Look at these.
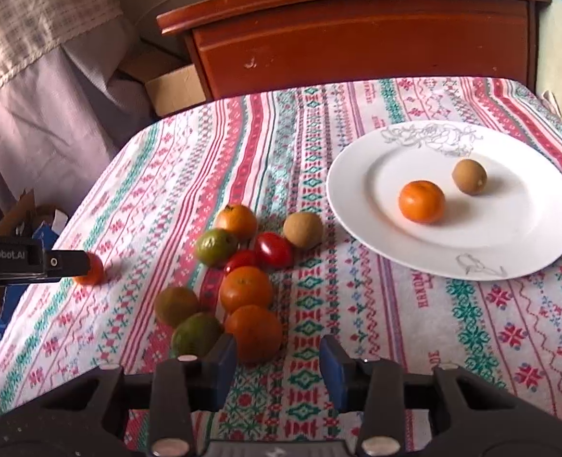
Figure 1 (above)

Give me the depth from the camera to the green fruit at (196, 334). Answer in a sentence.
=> The camera is separated from the green fruit at (196, 334) by 7.6 inches.
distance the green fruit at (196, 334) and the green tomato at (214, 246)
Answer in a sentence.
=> The distance separating the green fruit at (196, 334) and the green tomato at (214, 246) is roughly 2.9 inches.
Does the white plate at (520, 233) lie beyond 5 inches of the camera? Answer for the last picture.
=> yes
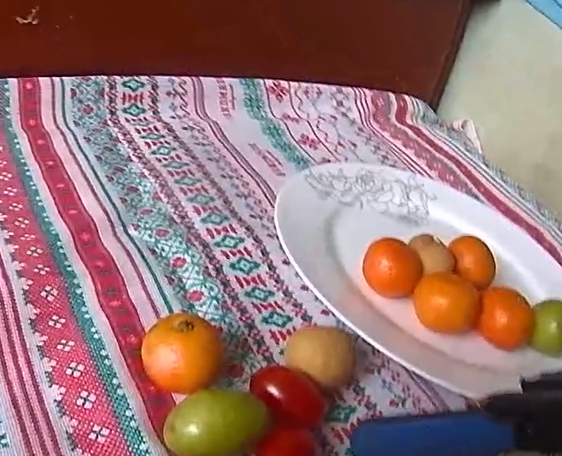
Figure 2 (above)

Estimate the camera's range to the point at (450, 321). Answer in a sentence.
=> Relative to the camera, the point at (450, 321) sits at a depth of 11.7 inches.
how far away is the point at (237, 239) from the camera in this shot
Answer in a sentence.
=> The z-distance from the camera to the point at (237, 239) is 12.8 inches.
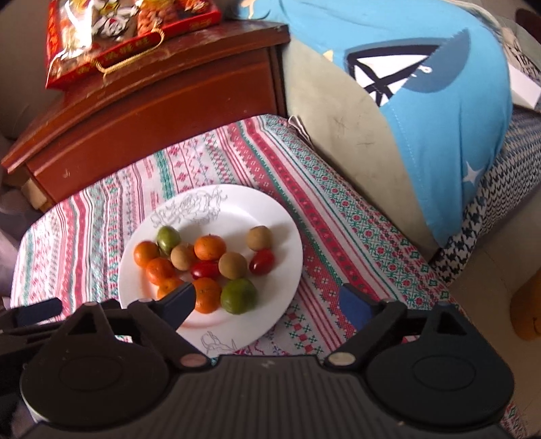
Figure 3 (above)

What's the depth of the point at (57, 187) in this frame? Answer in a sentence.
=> The distance from the camera to the point at (57, 187) is 12.7 inches.
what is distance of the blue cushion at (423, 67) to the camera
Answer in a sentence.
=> The photo places the blue cushion at (423, 67) at a depth of 5.7 inches.
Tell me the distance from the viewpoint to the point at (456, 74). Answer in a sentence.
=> Measured from the camera, the point at (456, 74) is 4.8 inches away.
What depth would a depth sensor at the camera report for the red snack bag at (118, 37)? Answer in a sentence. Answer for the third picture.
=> From where the picture was taken, the red snack bag at (118, 37) is about 13.5 inches away.
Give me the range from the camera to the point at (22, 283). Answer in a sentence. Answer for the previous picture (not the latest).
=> The point at (22, 283) sits 10.1 inches from the camera.
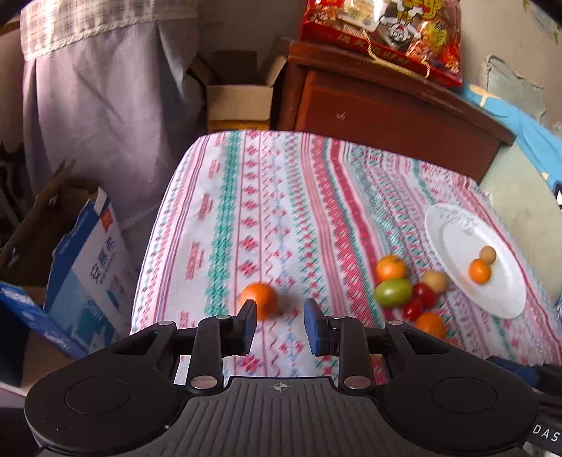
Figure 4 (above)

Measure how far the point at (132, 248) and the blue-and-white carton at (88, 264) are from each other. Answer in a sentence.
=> Measured point to point, the point at (132, 248) and the blue-and-white carton at (88, 264) are 7.1 inches apart.
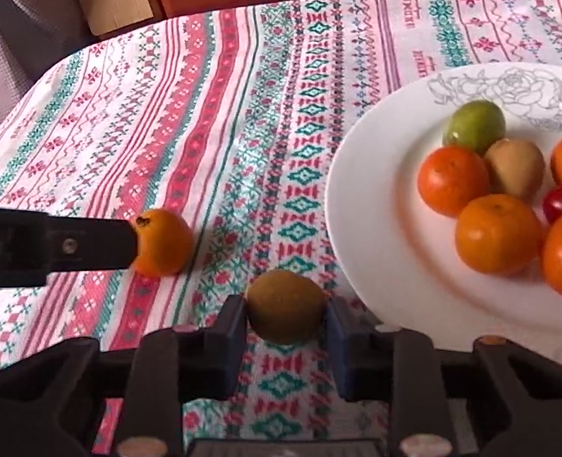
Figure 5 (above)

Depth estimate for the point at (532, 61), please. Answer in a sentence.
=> From the viewpoint of this photo, the point at (532, 61) is 11.1 inches away.
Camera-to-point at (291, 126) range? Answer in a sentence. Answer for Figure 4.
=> The point at (291, 126) is at a depth of 15.6 inches.
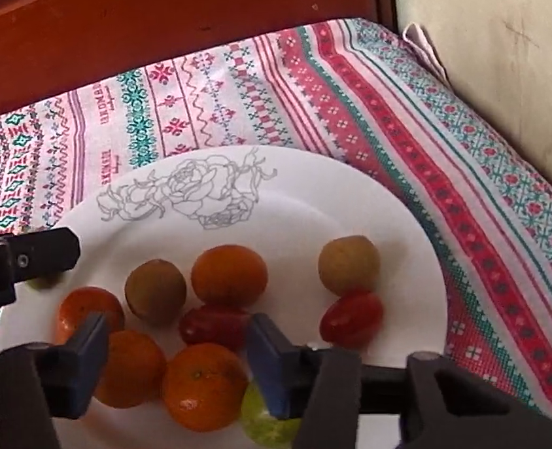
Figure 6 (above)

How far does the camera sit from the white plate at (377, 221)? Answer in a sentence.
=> From the viewpoint of this photo, the white plate at (377, 221) is 9.3 inches away.
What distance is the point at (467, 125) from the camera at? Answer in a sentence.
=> In camera coordinates, the point at (467, 125) has a depth of 10.9 inches.
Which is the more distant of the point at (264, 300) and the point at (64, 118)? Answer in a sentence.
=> Between the point at (264, 300) and the point at (64, 118), the greater distance from the camera belongs to the point at (64, 118).
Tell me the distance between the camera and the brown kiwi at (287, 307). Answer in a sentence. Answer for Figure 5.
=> Relative to the camera, the brown kiwi at (287, 307) sits at a depth of 5.5 inches.
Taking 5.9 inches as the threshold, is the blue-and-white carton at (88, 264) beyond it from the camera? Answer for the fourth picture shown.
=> yes
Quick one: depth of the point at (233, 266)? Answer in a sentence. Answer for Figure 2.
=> Along the camera's viewing axis, the point at (233, 266) is 12.1 inches out.
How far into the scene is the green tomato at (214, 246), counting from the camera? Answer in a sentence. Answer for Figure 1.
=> Judging by eye, the green tomato at (214, 246) is 9.9 inches from the camera.
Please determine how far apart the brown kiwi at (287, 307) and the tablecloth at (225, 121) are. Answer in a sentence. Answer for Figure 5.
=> The vector from the brown kiwi at (287, 307) to the tablecloth at (225, 121) has a length of 7.3 inches.
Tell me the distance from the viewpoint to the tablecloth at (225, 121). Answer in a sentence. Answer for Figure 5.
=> From where the picture was taken, the tablecloth at (225, 121) is about 11.7 inches away.
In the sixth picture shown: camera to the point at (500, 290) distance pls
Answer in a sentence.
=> The distance from the camera to the point at (500, 290) is 8.2 inches.
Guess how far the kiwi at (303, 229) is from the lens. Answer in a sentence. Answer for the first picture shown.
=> Relative to the camera, the kiwi at (303, 229) sits at a depth of 9.8 inches.
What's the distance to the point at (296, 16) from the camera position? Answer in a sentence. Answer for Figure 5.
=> From where the picture was taken, the point at (296, 16) is about 13.9 inches away.
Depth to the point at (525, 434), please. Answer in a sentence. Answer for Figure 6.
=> In camera coordinates, the point at (525, 434) has a depth of 2.5 inches.
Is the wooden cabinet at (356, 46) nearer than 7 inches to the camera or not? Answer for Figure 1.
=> no
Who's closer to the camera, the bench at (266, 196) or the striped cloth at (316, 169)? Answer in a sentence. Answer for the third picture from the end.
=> Looking at the bench at (266, 196) and the striped cloth at (316, 169), the camera sits closer to the bench.
